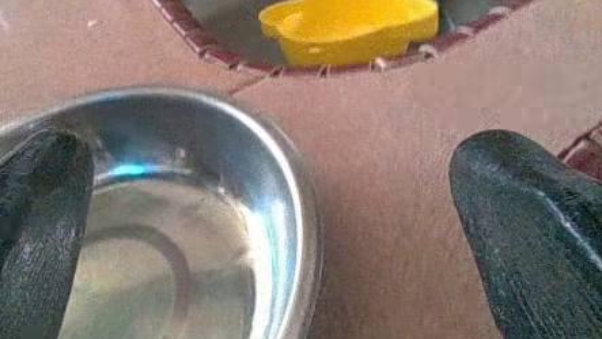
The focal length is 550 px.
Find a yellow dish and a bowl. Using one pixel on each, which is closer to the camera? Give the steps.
Yellow dish: pixel (340, 26), depth ~ 41.7 cm
Bowl: pixel (192, 302), depth ~ 15.8 cm
Depths: 15.8 < 41.7
Closer: bowl
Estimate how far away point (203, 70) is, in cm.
24.3
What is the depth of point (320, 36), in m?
0.407
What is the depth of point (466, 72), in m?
0.198
